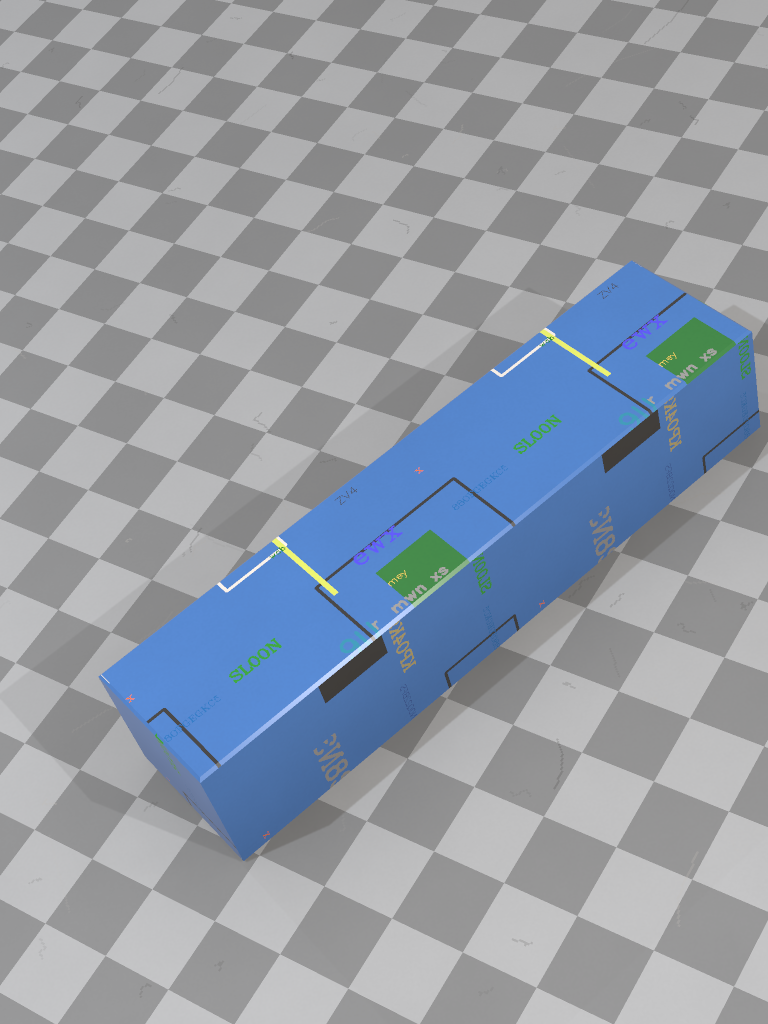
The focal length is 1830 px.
Operator: If I'm looking through this camera, how far away is the point at (x=645, y=330)?
Robot: About 48.7 cm
Operator: Need depth of the point at (x=511, y=437) from the camera.
Robot: About 47.4 cm
Operator: what depth is the box seen at (x=436, y=554) at
Robot: About 45.4 cm
Operator: how far the box seen at (x=436, y=554) from the point at (x=112, y=615)
Robot: About 11.1 cm
Operator: Please estimate how far the point at (x=192, y=643) lies from the point at (x=511, y=437).
Robot: About 9.8 cm
Operator: Please tell me the depth of the point at (x=192, y=643) as seen from the camera.
Robot: About 45.3 cm
Operator: What distance separates the point at (x=706, y=740) from the point at (x=427, y=466)?
Robot: About 9.9 cm
